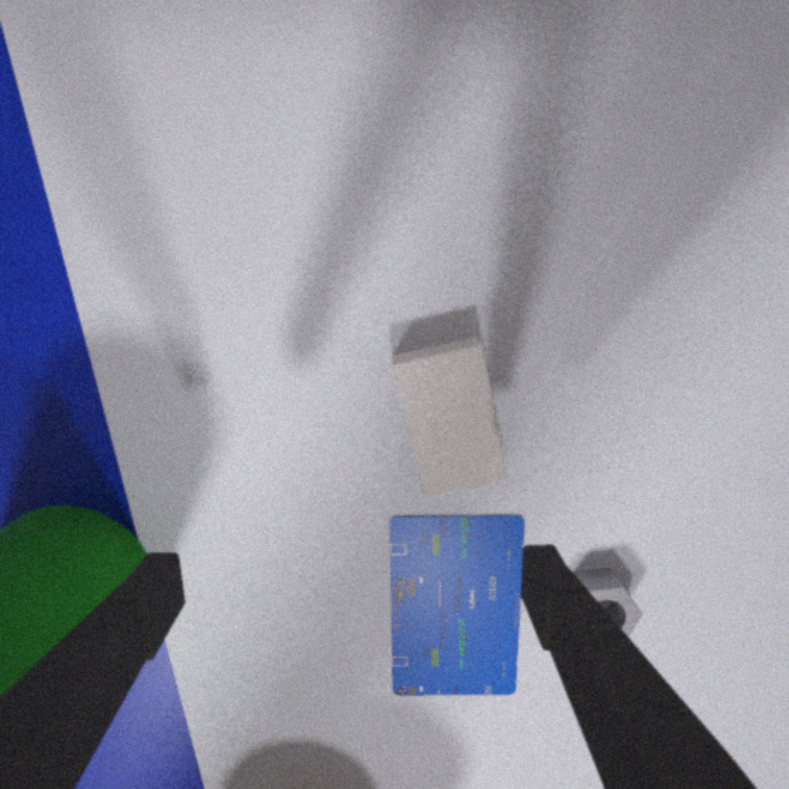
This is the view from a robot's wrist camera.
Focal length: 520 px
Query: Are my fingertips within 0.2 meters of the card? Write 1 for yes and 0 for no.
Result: 1
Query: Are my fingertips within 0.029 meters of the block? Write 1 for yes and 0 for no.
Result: 0
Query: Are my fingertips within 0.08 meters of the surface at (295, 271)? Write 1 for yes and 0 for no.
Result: 0
